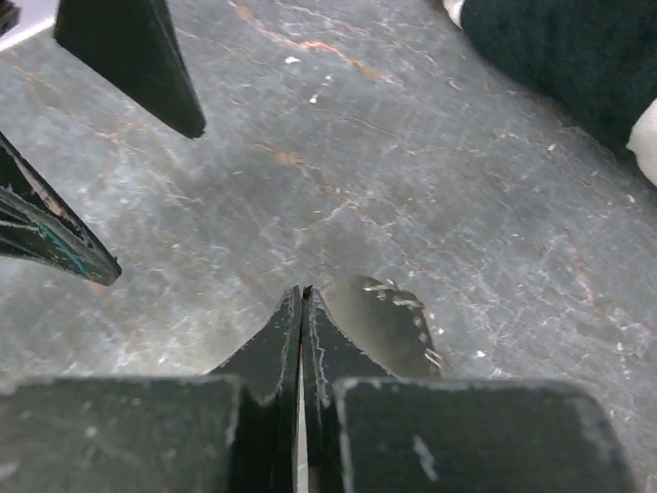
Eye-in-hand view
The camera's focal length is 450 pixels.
Find which of pixel x=262, y=152 and pixel x=582, y=230 lies farther from the camera. Use a full sentence.
Out of pixel x=262, y=152 and pixel x=582, y=230, the one further from the camera is pixel x=262, y=152.
Does the gap between the lens and pixel x=272, y=107 exceed 30 centimetres?
yes
Compute the norm of the vector from pixel x=272, y=107 to pixel x=81, y=296. Use a full sentence.
Pixel x=272, y=107 and pixel x=81, y=296 sit about 20.4 centimetres from each other.
Does the camera see pixel x=399, y=250 at a greater distance than pixel x=468, y=40?
no
